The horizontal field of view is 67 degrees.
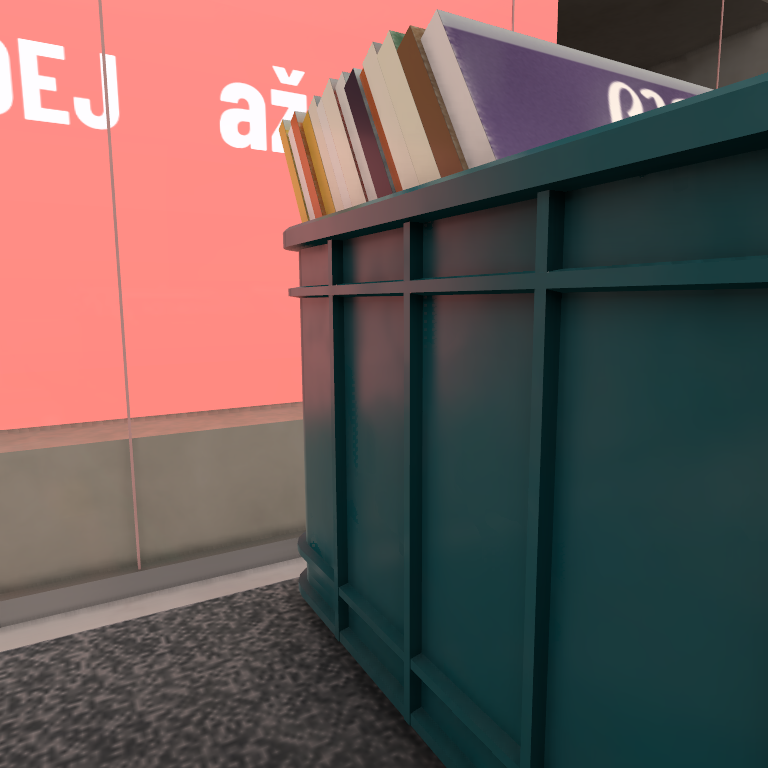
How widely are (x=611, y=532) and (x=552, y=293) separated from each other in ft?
0.200

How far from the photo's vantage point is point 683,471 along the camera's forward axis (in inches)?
4.85

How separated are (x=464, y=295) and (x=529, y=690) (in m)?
0.118

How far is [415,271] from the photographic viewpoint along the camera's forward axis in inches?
7.96

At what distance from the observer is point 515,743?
0.585 feet

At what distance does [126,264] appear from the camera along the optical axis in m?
2.116

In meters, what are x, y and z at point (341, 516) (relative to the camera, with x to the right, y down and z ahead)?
(-0.020, 0.063, 0.274)

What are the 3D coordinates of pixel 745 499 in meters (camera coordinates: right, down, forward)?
(0.070, 0.022, 0.112)

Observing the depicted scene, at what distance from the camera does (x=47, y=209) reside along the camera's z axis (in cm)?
197.6

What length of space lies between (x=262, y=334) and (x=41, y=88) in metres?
1.111

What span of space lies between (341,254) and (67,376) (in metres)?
2.123

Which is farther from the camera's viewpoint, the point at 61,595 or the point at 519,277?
the point at 61,595

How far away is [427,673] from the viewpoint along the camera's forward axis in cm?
21.3

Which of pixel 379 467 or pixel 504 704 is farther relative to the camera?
pixel 379 467

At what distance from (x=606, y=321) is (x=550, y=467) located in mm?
42

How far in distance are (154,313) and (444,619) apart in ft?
7.197

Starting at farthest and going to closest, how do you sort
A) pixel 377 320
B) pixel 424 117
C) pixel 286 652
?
1. pixel 286 652
2. pixel 377 320
3. pixel 424 117

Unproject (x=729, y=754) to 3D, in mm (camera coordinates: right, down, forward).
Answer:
(71, 76, 119)

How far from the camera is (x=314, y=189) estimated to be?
30.0 centimetres

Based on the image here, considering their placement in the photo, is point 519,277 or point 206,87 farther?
point 206,87

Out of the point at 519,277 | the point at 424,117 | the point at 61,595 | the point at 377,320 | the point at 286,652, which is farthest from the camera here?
the point at 61,595

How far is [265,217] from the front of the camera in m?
2.346

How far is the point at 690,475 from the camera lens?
0.122 metres
